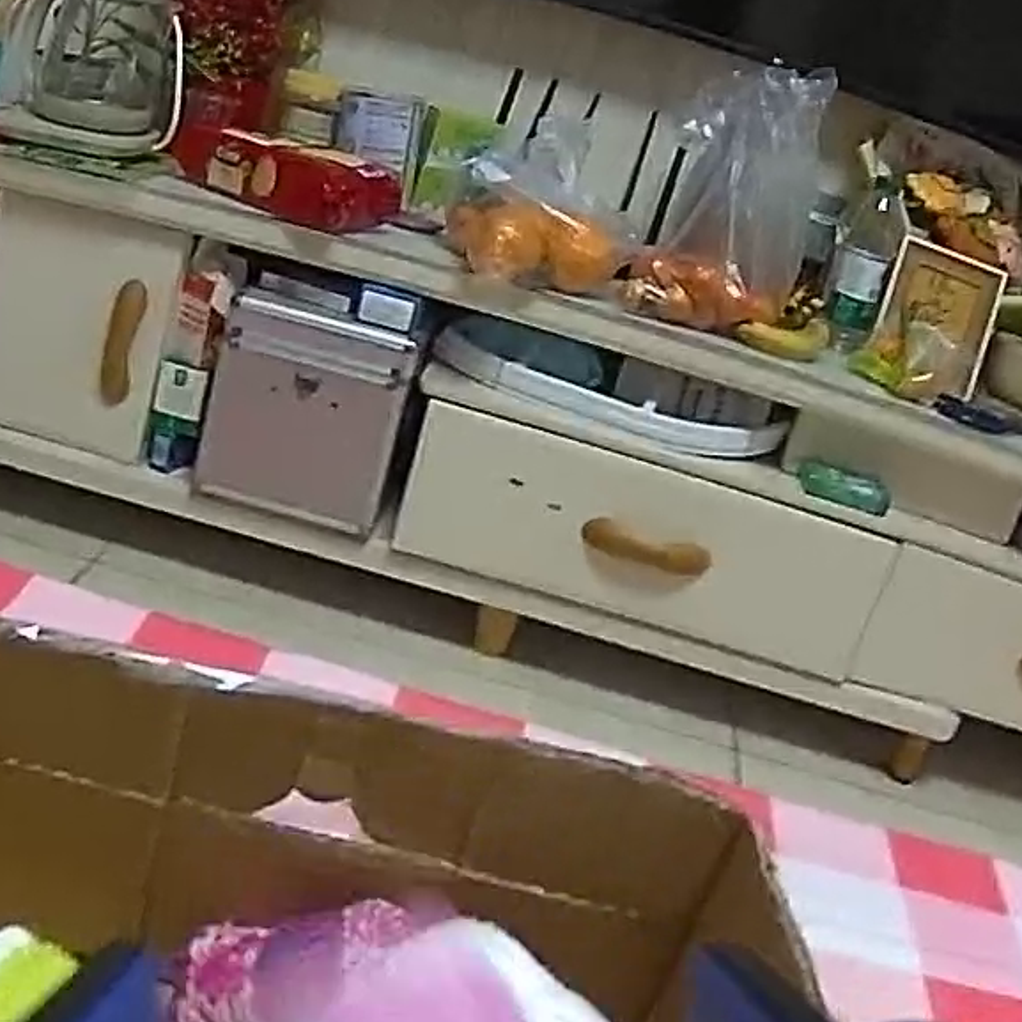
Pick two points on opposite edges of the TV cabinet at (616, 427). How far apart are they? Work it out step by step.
Actual size ≈ 33.9 cm
Opposite edges: (558, 622), (648, 321)
Size in pixels = √((648 − 558)² + (622 − 321)²) = 314 px
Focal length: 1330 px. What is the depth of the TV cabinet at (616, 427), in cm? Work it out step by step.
Distance from the camera = focal length × actual size / size in pixels = 1330 × 33.9 / 314 = 143.6 cm
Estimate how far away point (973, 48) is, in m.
1.350
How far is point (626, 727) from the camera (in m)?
1.422
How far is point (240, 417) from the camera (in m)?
1.390
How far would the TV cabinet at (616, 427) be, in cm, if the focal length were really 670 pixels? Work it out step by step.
Distance from the camera = focal length × actual size / size in pixels = 670 × 33.9 / 314 = 72.3 cm
